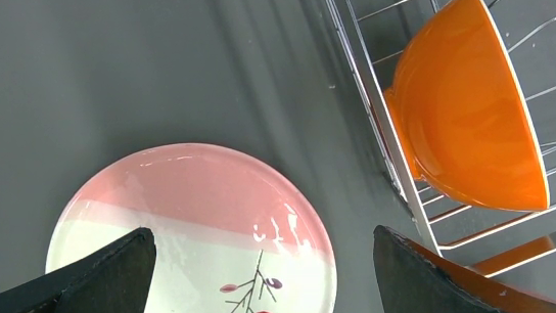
To line up with the rack at <514, 238>, the gripper must shift right.
Along where the gripper points, the separation between its tips and the rack at <514, 238> is 8.4 centimeters.
The distance between the lens and the large pink-and-cream plate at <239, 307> is 29.8 centimeters.
To grasp the large pink-and-cream plate, the jaws have to slide left.
